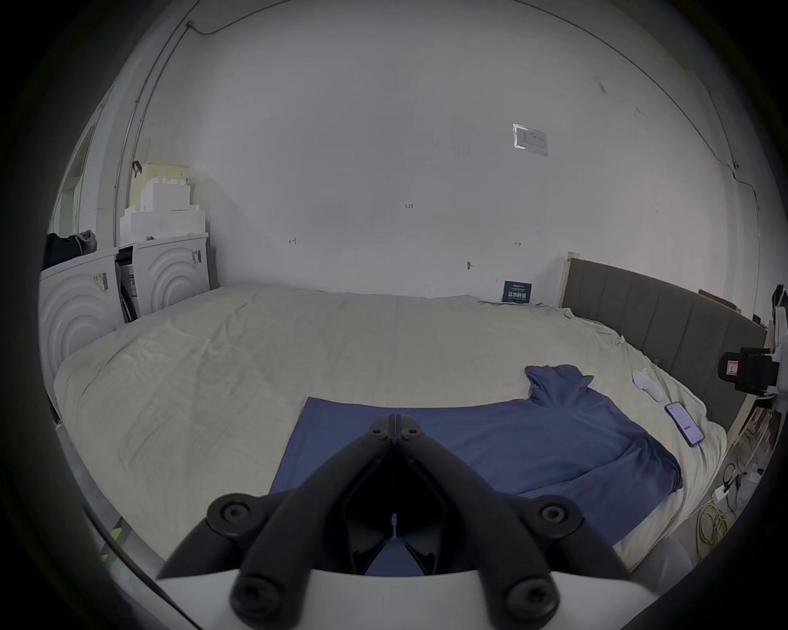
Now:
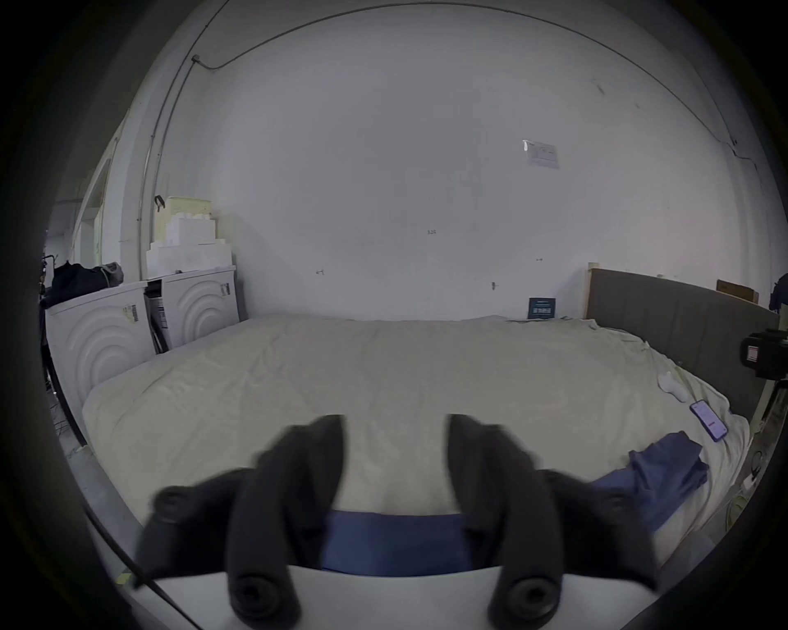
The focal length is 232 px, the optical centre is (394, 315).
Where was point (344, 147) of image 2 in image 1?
[328, 115]
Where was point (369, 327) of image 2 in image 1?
[338, 299]
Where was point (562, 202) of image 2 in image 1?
[547, 189]
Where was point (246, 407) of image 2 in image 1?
[203, 375]
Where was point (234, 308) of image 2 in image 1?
[204, 276]
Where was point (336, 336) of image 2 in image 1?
[303, 307]
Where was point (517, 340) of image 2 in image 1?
[488, 321]
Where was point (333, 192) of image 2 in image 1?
[312, 160]
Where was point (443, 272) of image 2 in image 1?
[418, 248]
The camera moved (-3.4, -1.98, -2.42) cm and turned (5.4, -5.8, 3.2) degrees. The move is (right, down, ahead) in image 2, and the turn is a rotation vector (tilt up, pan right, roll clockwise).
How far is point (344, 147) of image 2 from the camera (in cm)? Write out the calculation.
Same point in image 1: (328, 115)
Lens distortion: too large to triangulate
Depth ≈ 110.1 cm
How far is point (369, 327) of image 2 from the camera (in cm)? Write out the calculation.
Same point in image 1: (338, 299)
Lens distortion: small
Without the rotation = (338, 299) rotated by (-5.4, 5.8, -3.2) degrees = (362, 323)
Disparity in x = 362 - 369 = -7 px, too small to triangulate
Depth ≈ 104.9 cm
